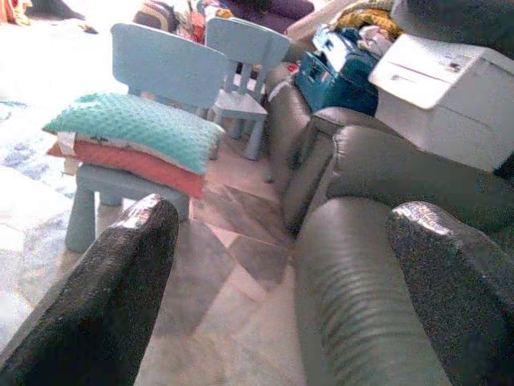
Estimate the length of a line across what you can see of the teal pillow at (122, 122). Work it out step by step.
Actual span ≈ 40.6 cm
Edges: (68, 107), (211, 147)
Span in the image = √((211 - 68)² + (147 - 107)²) = 148 px
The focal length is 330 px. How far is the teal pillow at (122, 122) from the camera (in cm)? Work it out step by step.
Distance = focal length × actual span / span in the image = 330 × 40.6 / 148 = 90.5 cm
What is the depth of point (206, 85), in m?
1.07
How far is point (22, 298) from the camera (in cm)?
88.2
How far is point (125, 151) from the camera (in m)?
0.91
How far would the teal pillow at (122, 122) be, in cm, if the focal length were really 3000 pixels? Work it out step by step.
Distance = focal length × actual span / span in the image = 3000 × 40.6 / 148 = 823.0 cm
